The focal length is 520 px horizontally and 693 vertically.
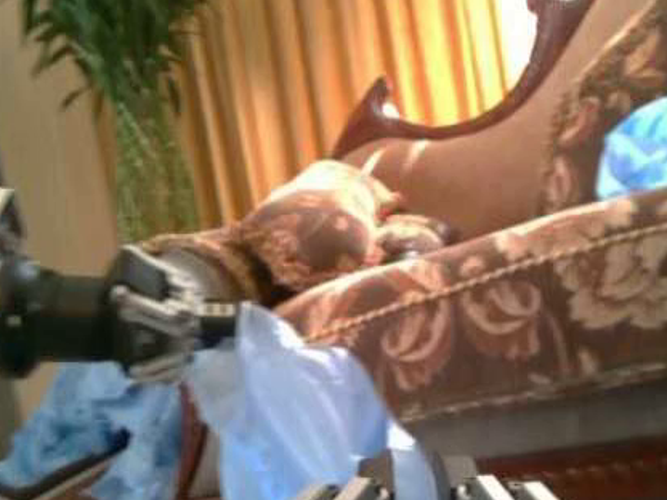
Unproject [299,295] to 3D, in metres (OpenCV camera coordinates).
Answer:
(-0.072, 0.075, 1.123)

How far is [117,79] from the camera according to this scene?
2130 millimetres

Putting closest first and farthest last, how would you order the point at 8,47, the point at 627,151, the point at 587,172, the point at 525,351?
the point at 525,351 < the point at 627,151 < the point at 587,172 < the point at 8,47

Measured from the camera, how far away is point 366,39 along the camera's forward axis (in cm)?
263.0

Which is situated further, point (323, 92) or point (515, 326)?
point (323, 92)

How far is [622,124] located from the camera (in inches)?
48.01

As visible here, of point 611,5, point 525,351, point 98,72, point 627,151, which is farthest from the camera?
point 98,72

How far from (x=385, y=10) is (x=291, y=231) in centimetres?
163.4

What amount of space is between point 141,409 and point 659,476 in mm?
1348

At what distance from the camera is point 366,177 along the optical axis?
169.3cm

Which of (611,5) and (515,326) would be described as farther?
(611,5)

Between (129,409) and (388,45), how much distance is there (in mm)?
1734

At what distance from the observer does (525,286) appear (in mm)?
856

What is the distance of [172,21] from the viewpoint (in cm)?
223.3

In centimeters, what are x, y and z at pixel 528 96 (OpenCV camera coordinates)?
(66.9, -39.3, 176.4)

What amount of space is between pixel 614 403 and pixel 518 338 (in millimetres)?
205

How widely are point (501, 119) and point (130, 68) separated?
1422 millimetres

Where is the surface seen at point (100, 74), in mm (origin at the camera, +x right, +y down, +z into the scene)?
(-887, -499, 2113)

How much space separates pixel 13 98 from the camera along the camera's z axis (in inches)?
95.63

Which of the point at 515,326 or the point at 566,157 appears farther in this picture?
the point at 566,157

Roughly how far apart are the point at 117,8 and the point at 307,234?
4.301 feet

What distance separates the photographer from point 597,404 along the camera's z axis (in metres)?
0.880

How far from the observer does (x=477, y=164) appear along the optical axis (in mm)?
1735
